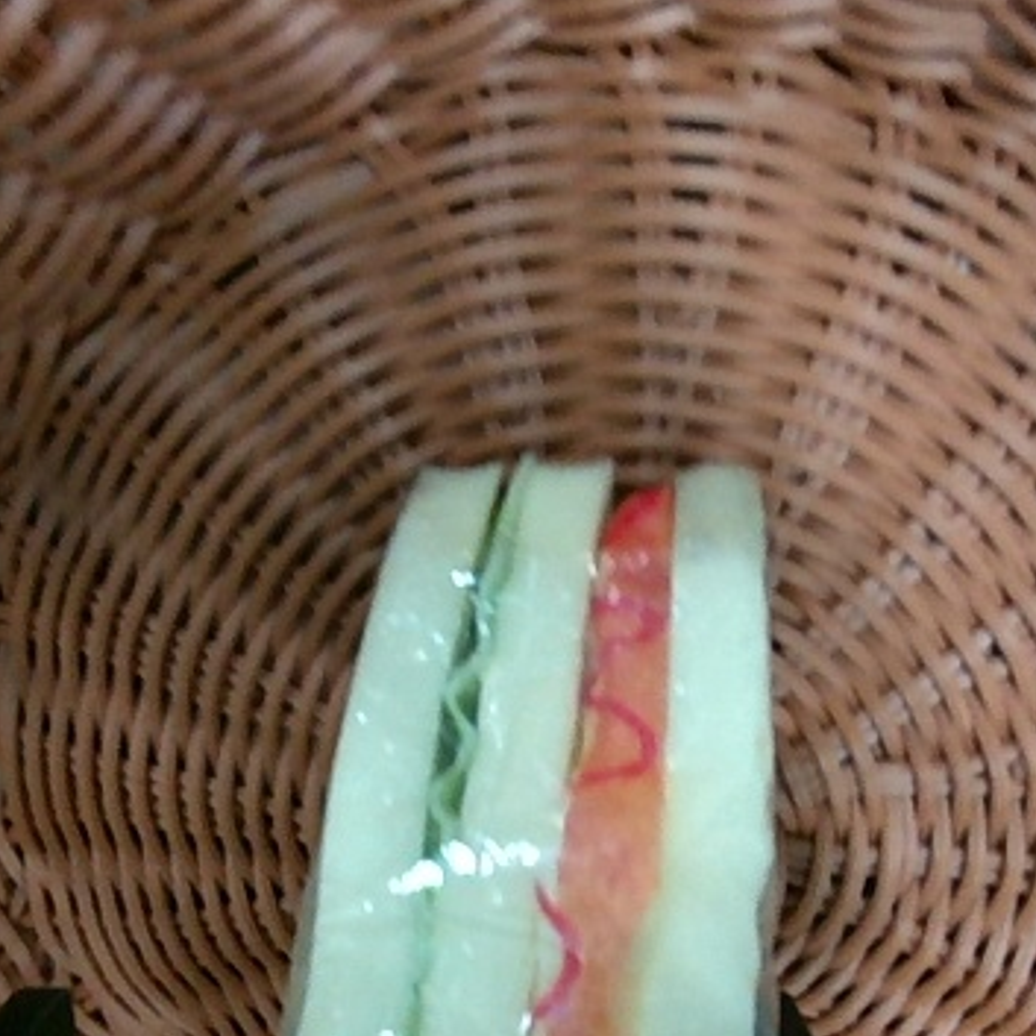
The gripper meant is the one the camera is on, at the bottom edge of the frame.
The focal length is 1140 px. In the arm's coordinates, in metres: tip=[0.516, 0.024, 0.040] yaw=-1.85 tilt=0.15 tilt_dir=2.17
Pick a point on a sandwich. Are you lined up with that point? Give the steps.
Sandwich: pixel (535, 899)
Where the gripper would land: (413, 1010)
Offset right in the picture ≈ 0.019 m
Offset up in the picture ≈ 0.035 m
Picture right, in the arm's axes = (cos(yaw), sin(yaw)) = (cos(-1.85), sin(-1.85)) = (-0.276, -0.961)
Picture up, in the arm's axes = (-sin(yaw), cos(yaw)) = (0.961, -0.276)
Move = offset right × picture right + offset up × picture up = 0.019 × (-0.276, -0.961) + 0.035 × (0.961, -0.276) = (0.028, -0.028) m
New position = tip + move = (0.516, 0.024) + (0.028, -0.028) = (0.544, -0.004) m
Distance to move = √(0.028² + (-0.028)²) = 0.040 m
Lined up (within 0.02 m)? 0.040 ≥ 0.02, so no
